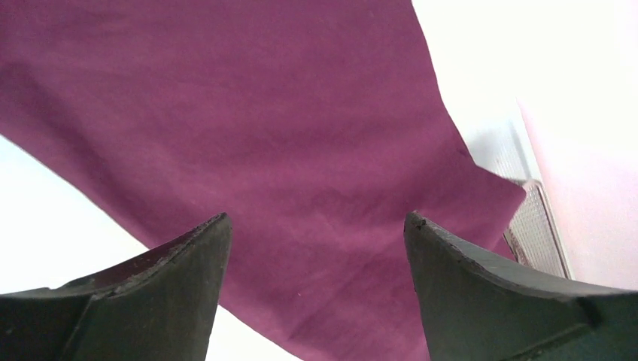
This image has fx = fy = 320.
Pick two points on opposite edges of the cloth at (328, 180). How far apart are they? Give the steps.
True size: about 39.4 cm
Edges: (68, 180), (503, 180)
Apparent size = 503 - 68 = 435 px
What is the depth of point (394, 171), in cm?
33.1
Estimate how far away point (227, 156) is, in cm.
24.5
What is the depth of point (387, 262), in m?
0.330
